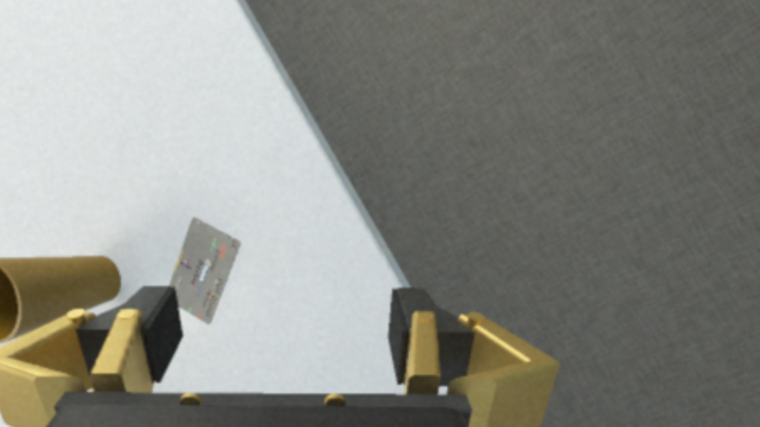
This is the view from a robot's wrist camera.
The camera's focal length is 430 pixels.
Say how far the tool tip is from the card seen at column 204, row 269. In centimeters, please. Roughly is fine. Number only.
26
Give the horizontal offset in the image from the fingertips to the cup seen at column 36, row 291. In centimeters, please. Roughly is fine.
left 21
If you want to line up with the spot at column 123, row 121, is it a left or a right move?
left
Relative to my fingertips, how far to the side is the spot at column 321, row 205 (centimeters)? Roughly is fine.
right 1
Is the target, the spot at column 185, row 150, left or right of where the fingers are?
left
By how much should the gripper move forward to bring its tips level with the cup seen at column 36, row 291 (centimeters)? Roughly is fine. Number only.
16
